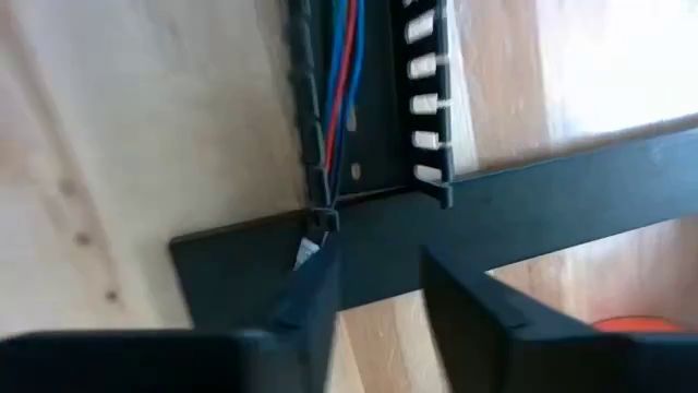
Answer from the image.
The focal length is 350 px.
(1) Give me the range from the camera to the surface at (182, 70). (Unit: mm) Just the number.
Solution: 134
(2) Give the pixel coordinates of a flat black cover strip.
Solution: (513, 191)
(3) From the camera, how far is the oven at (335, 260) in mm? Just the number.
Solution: Not found
